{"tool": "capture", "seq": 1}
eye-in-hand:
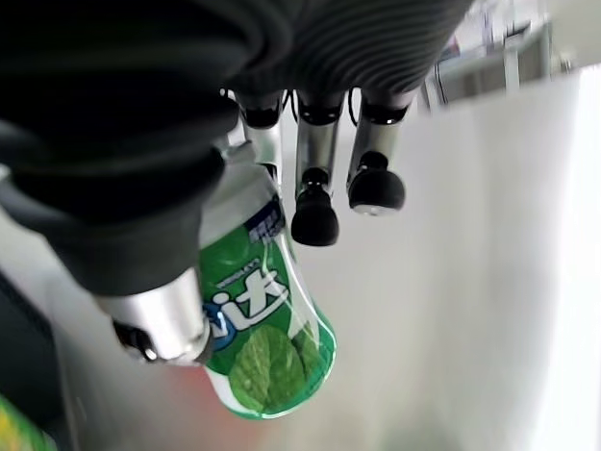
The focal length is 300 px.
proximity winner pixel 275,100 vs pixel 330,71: pixel 330,71
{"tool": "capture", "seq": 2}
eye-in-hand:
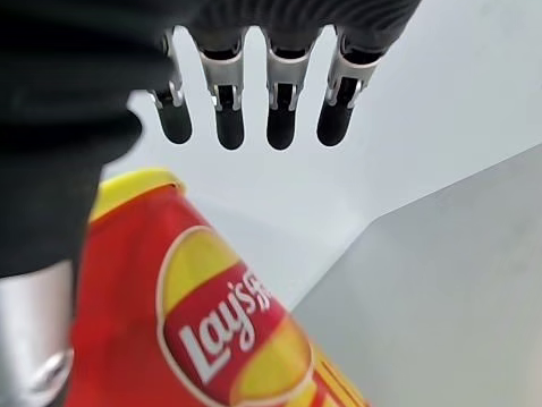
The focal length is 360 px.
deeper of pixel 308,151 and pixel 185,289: pixel 308,151
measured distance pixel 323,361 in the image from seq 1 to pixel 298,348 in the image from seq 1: 1.4 centimeters
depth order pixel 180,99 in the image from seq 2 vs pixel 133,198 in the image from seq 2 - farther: pixel 180,99 in the image from seq 2
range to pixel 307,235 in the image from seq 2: 74.0 centimeters
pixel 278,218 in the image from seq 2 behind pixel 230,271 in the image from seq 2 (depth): 59.1 centimeters
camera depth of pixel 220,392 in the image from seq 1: 10.7 centimeters
